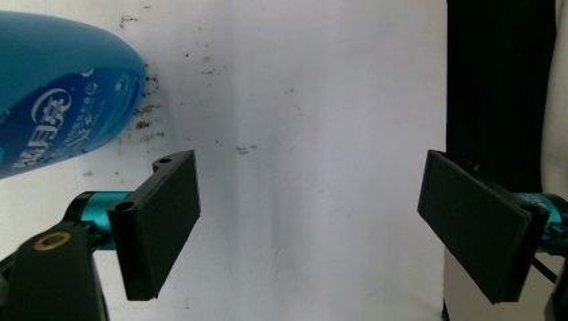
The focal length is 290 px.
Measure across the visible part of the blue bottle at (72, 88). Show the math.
Real span ≈ 7.8 cm
Edge pixels: (72, 22), (72, 157)
Span in pixels = 157 - 22 = 135 px
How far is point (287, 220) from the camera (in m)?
0.24
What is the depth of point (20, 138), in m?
0.13
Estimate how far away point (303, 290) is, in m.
0.25
